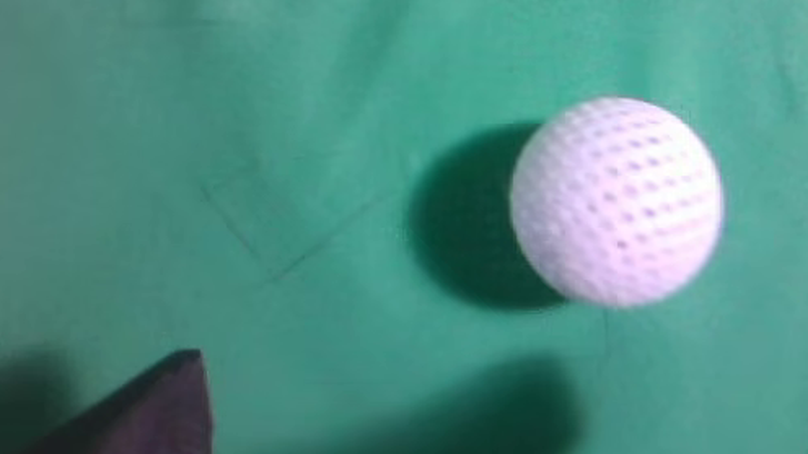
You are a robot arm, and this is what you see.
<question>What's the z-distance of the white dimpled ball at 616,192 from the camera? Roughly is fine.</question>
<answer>About 5 in from the camera.</answer>
